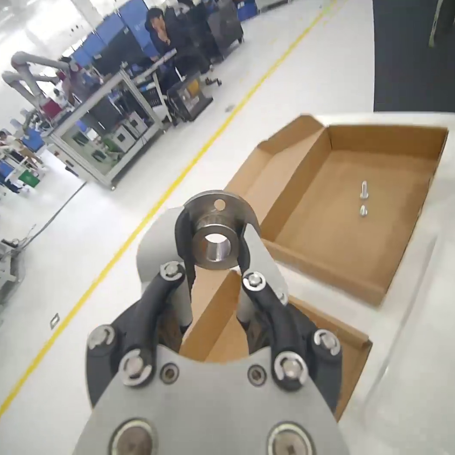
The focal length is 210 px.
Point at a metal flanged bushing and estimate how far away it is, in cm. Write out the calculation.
Pixel: (218, 215)
Endpoints: (217, 190), (230, 267)
Apparent size = √((230 − 217)² + (267 − 190)²) = 78 px
Actual size ≈ 5.1 cm
Distance from the camera = focal length × actual size ÷ apparent size = 210 × 5.1 ÷ 78 = 13.7 cm
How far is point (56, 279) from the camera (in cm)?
236.3
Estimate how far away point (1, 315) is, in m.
2.630
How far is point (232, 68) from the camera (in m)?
3.361
